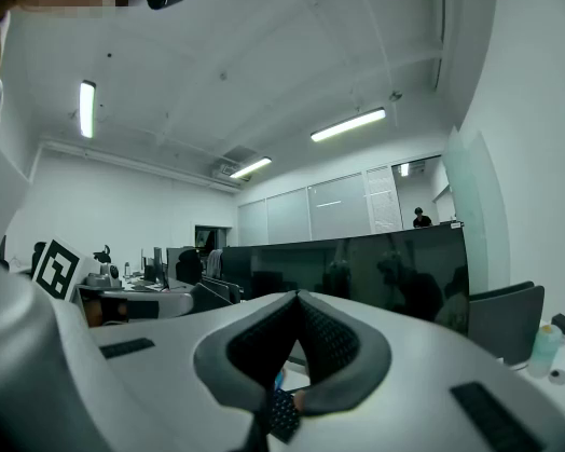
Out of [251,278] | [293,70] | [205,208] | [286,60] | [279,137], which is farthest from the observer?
[205,208]

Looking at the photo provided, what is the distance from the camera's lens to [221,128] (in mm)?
2987

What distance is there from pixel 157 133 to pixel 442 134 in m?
5.192

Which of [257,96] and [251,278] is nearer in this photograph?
[251,278]

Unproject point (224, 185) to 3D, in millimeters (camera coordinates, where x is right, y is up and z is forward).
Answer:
(-1668, 1152, 4468)

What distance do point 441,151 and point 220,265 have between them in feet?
13.007

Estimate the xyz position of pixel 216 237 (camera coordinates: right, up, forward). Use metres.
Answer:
(-1.983, -0.369, 4.747)

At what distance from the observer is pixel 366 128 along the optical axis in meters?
2.561

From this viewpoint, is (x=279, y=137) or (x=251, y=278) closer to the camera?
(x=251, y=278)

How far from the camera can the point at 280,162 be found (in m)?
3.825

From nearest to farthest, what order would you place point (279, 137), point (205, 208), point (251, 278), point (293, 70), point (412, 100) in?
point (251, 278) < point (293, 70) < point (412, 100) < point (279, 137) < point (205, 208)

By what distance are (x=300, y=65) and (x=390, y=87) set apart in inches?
63.75

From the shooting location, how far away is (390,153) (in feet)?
7.580

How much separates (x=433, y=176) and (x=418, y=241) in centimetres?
310.3

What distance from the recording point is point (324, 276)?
1.340 ft

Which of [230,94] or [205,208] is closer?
[230,94]

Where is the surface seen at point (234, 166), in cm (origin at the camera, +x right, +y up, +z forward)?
(-132.1, 158.3, 416.1)

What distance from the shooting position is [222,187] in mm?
4485

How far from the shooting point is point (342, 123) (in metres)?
2.048

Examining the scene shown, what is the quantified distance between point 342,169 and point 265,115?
5.927 feet

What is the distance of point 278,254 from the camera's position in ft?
1.677

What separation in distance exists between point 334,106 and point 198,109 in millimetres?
2503

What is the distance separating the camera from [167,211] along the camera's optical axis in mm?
3533
